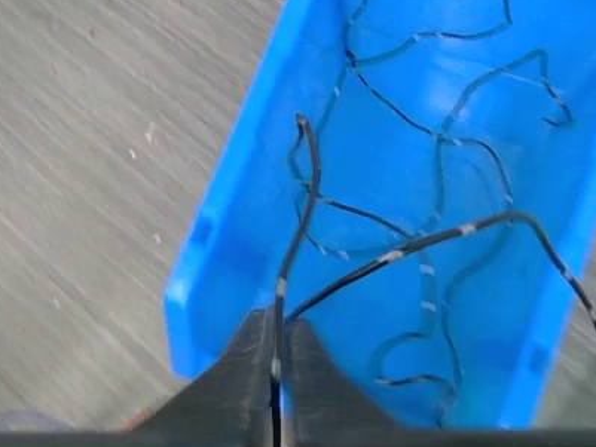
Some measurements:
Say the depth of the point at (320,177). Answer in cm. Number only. 36.9
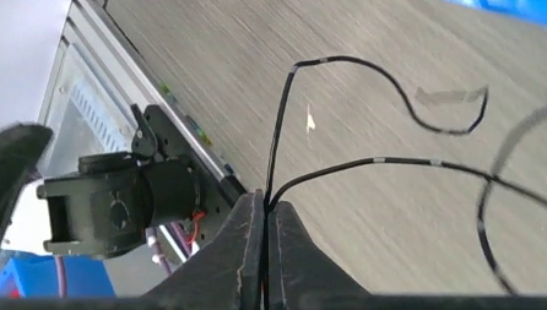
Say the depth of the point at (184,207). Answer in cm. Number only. 51.8
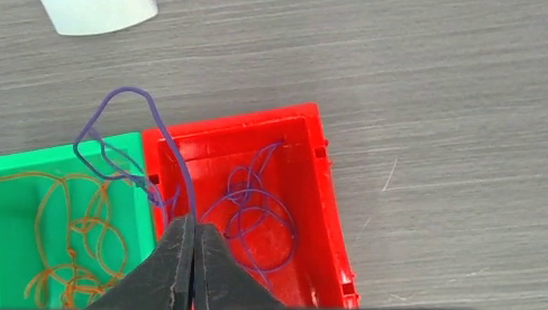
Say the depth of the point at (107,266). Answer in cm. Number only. 37.6
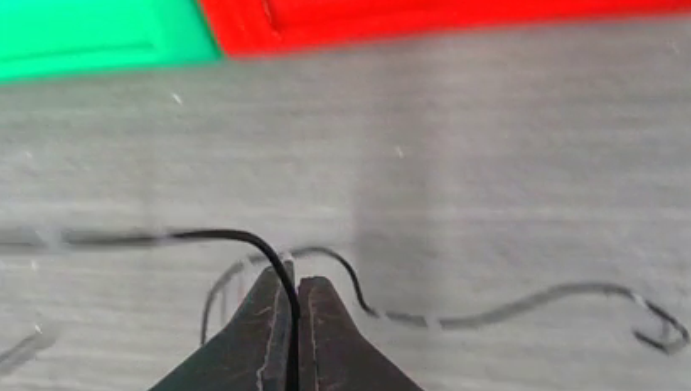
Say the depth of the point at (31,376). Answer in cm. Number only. 23.5
